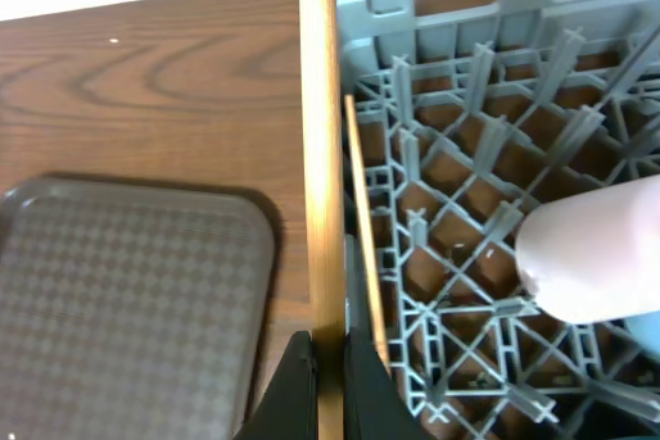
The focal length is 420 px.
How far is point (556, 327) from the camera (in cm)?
28.6
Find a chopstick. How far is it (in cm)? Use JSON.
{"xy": [317, 175], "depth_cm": 8.5}
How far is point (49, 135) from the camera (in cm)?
44.0
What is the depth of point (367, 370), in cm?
7.3
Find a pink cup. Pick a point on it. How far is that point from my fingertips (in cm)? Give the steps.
Where the fingertips would meet: at (331, 364), depth ≈ 9.5 cm
Pink cup: at (619, 257), depth ≈ 18.6 cm
Ahead = object depth − fingertip depth = 18.6 − 9.5 = 9.1 cm
Right of the fingertips ≈ 12.9 cm
Down from the fingertips ≈ -1.4 cm
Distance = √(ahead² + right² + down²) = √(9.1² + 12.9² + (-1.4)²) = 15.8 cm
